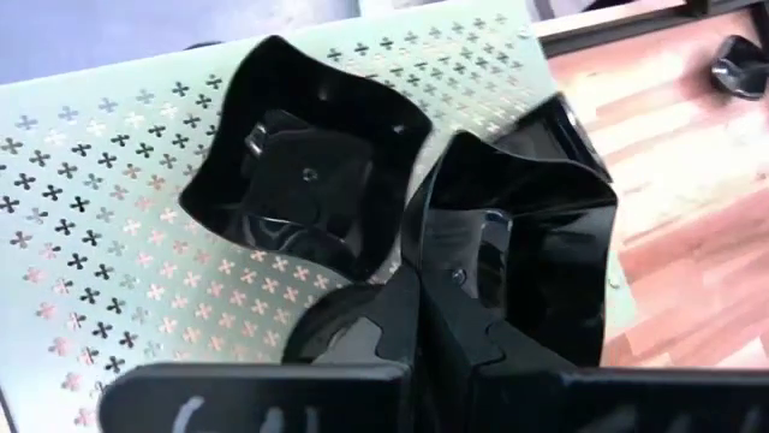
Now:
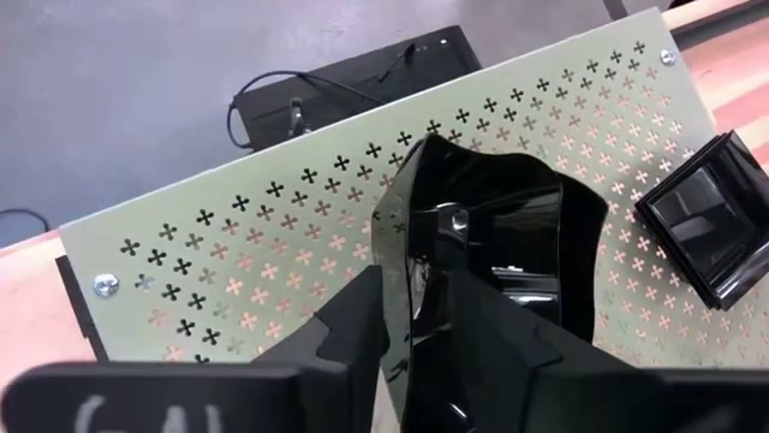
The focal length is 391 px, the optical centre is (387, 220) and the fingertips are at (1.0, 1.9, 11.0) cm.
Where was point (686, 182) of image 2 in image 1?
[524, 131]
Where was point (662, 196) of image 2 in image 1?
[501, 139]
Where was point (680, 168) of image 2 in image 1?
[518, 119]
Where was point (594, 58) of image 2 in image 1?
[459, 21]
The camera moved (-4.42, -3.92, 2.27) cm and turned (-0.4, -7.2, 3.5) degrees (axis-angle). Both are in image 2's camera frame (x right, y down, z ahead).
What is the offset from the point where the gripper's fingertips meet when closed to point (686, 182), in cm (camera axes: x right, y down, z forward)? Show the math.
Same point in image 1: (524, 131)
Lens distortion: small
Corrected for the turn = (524, 131) rotated by (0.4, 7.2, -3.5) degrees = (576, 113)
Disparity in x = 576 − 686 = -110 px
Pixels from centre = 576 − 387 = 189 px
Depth = (focal length × move right − pixels from centre × move ahead) / disparity = (391 × (-4.42) − 189 × 2.27) / (-110) = (-1728.22 − 429.03) / (-110) = -2157.25 / (-110) = 19.6 cm
Right of the camera ≈ 15.2 cm
Down from the camera ≈ -1.9 cm
Offset = (right, down, depth) − fingertips = (15.2, -1.9, 19.6) − (1.0, 1.9, 11.0) = (14.2, -3.8, 8.6) cm
Between the fingers? no
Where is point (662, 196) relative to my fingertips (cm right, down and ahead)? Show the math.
Same point in image 1: (501, 139)
Lens distortion: small
Corrected for the turn = (501, 139) rotated by (0.4, 7.2, -3.5) degrees = (551, 124)
Disparity in x = 551 − 662 = -111 px
Pixels from centre = 551 − 387 = 164 px
Depth = (focal length × move right − pixels from centre × move ahead) / disparity = (391 × (-4.42) − 164 × 2.27) / (-111) = (-1728.22 − 372.28) / (-111) = -2100.5 / (-111) = 18.9 cm
Right of the camera ≈ 13.5 cm
Down from the camera ≈ -1.1 cm
Offset = (right, down, depth) − fingertips = (13.5, -1.1, 18.9) − (1.0, 1.9, 11.0) = (12.5, -3.0, 7.9) cm
Between the fingers? no
